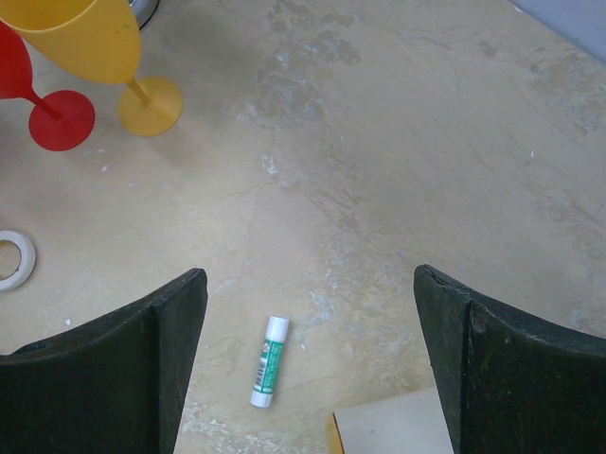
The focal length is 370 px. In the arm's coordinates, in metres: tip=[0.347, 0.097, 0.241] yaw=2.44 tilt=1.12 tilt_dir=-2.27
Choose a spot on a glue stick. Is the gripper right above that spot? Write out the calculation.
Glue stick: at (263, 388)
Going straight down, the gripper lands at: (310, 300)
Gap right in the image ≈ -0.044 m
Gap up in the image ≈ -0.080 m
Image right, in the arm's axes = (cos(yaw), sin(yaw)) = (cos(2.44), sin(2.44)) = (-0.764, 0.645)
Image up, in the arm's axes = (-sin(yaw), cos(yaw)) = (-0.645, -0.764)
Move = gap right × image right + gap up × image up = -0.044 × (-0.764, 0.645) + (-0.080) × (-0.645, -0.764) = (0.085, 0.033) m
Target = tip + move = (0.347, 0.097) + (0.085, 0.033) = (0.432, 0.130) m
Length of the move = √(0.085² + 0.033²) = 0.091 m
Lined up (within 0.02 m)? 0.091 ≥ 0.02, so no
